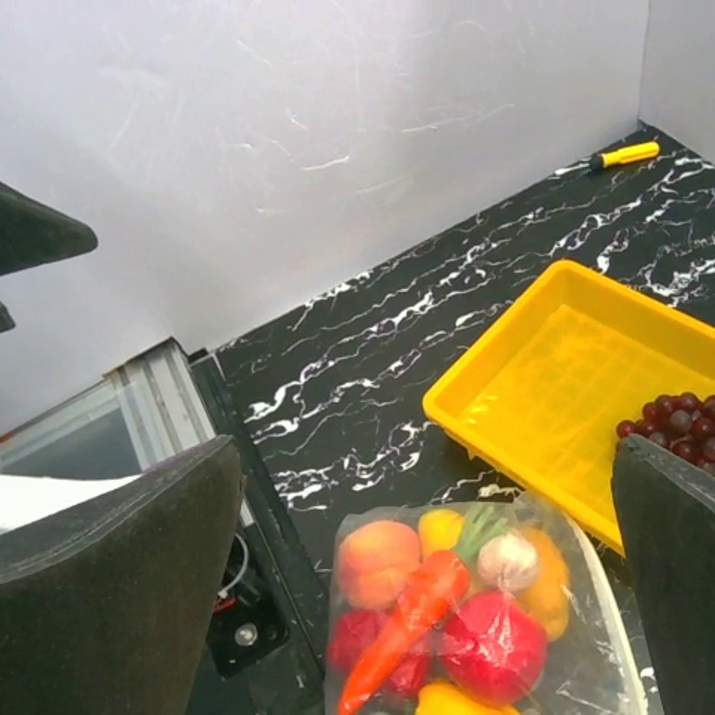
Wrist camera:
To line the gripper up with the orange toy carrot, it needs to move 0.008 meters right.
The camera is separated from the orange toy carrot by 0.503 meters.
